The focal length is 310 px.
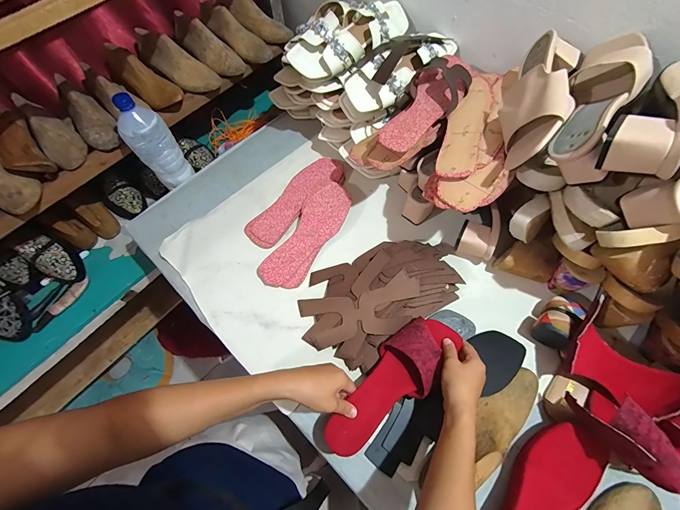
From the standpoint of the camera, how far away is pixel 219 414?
1.165ft

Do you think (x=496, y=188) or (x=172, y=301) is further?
(x=172, y=301)

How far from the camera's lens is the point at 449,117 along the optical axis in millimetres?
515

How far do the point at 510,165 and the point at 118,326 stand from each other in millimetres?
1313

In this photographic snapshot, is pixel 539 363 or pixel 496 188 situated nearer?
pixel 496 188

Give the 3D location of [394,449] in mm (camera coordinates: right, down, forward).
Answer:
(81, 288, 455)

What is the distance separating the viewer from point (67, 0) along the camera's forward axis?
46.4cm

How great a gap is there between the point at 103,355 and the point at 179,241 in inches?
31.05

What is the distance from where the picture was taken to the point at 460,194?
0.458m

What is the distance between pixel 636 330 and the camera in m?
0.526

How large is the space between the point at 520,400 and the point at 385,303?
23.8 cm

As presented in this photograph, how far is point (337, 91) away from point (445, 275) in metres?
0.419

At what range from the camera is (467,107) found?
0.513 m

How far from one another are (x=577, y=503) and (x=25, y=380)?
40.90 inches

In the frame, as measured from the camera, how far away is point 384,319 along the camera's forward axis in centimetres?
50.3

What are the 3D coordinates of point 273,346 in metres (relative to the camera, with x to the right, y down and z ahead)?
(-0.115, 0.158, 0.527)

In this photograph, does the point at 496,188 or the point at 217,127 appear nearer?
the point at 496,188

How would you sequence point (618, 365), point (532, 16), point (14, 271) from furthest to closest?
1. point (14, 271)
2. point (532, 16)
3. point (618, 365)

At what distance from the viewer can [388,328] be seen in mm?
503

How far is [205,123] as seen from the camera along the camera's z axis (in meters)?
0.941

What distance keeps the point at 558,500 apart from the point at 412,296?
0.312 meters

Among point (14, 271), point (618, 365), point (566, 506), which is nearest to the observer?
point (566, 506)

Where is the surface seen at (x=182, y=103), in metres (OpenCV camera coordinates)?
(-0.369, -0.356, 0.717)
